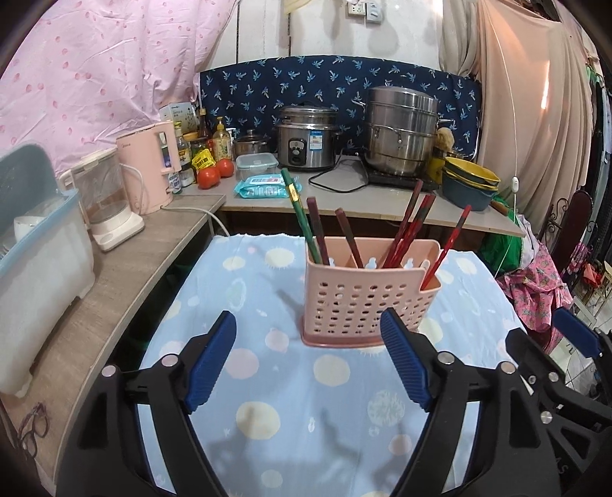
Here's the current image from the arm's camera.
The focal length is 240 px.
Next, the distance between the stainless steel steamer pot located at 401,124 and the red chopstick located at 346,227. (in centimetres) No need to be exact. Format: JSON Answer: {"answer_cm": 66}
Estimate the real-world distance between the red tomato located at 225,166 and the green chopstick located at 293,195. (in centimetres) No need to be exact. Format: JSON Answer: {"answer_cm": 69}
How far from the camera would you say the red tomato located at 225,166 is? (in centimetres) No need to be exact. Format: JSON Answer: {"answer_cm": 83}
